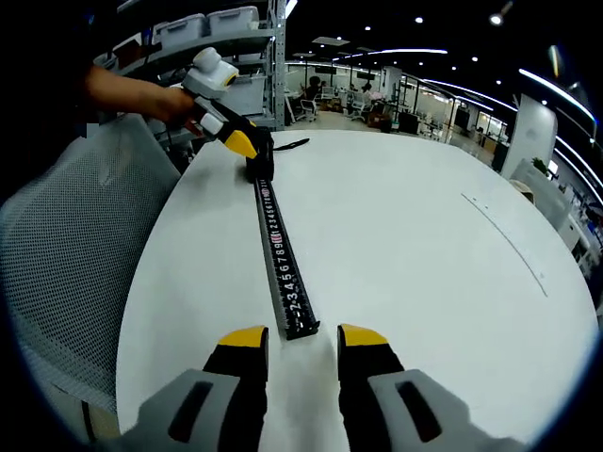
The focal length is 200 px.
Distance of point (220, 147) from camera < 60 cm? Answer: yes
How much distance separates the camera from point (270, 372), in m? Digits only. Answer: 0.116
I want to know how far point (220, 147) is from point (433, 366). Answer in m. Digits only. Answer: 0.607
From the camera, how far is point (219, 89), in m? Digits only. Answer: 0.227
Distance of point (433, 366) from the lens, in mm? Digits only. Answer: 110
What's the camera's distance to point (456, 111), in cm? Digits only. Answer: 383.1
